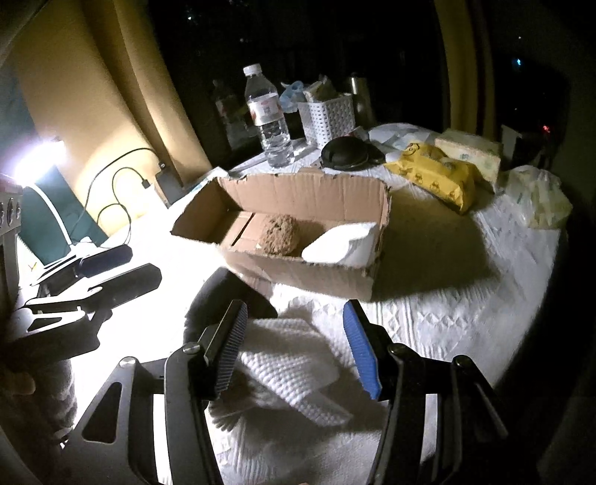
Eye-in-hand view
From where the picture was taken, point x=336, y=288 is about 21.6 centimetres away.
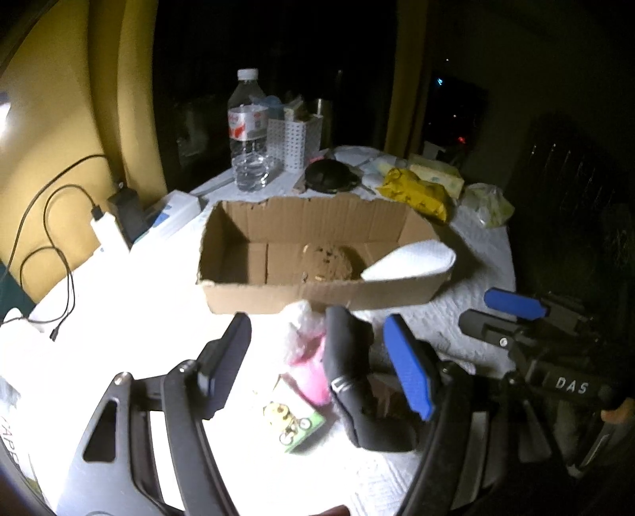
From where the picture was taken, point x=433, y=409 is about 6.1 centimetres away.
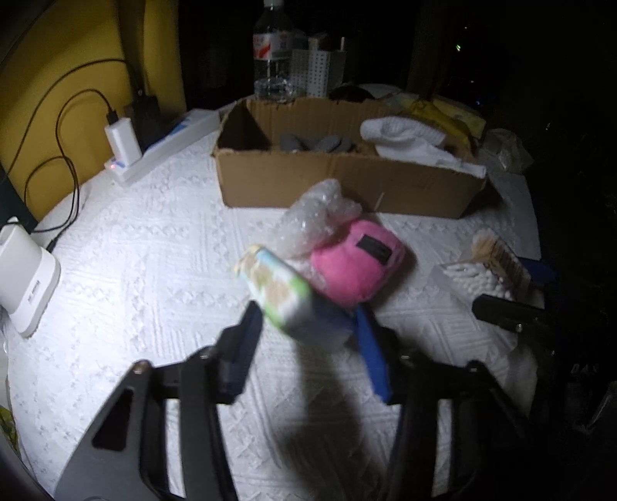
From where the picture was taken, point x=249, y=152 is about 15.8 centimetres away.
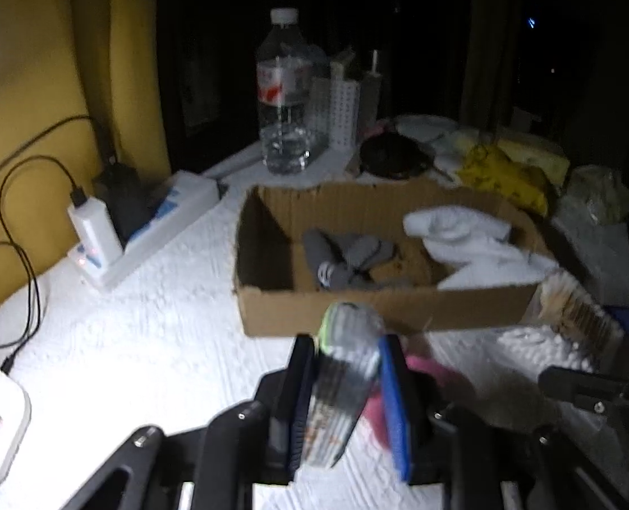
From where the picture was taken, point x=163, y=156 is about 38.3 centimetres away.
